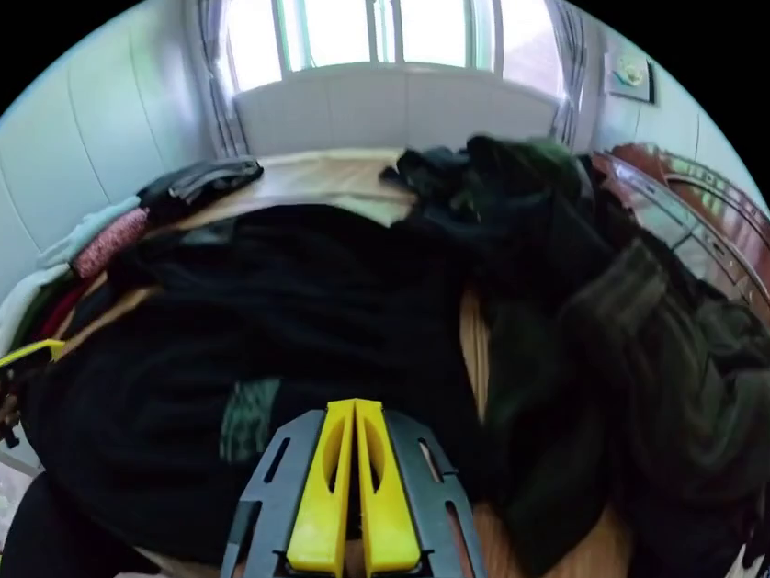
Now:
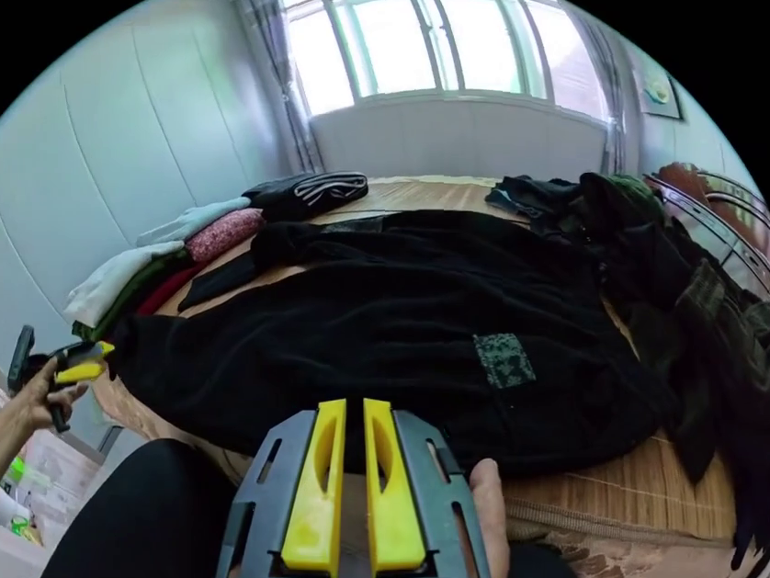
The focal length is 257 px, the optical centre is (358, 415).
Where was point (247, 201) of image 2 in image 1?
[137, 201]
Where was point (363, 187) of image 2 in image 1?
[254, 173]
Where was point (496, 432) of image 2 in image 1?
[209, 514]
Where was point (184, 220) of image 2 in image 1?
[74, 236]
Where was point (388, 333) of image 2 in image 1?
[164, 389]
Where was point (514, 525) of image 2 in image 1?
out of view
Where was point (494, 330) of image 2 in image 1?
[262, 375]
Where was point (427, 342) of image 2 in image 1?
[187, 400]
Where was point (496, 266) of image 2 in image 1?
[318, 272]
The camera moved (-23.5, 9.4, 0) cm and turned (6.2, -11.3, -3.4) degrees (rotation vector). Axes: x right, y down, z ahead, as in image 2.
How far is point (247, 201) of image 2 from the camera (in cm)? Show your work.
In image 1: (137, 201)
Lens distortion: too large to triangulate
Depth by eye ~ 86.9 cm
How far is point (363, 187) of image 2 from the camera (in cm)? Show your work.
In image 1: (254, 173)
Lens distortion: too large to triangulate
Depth by eye ~ 89.3 cm
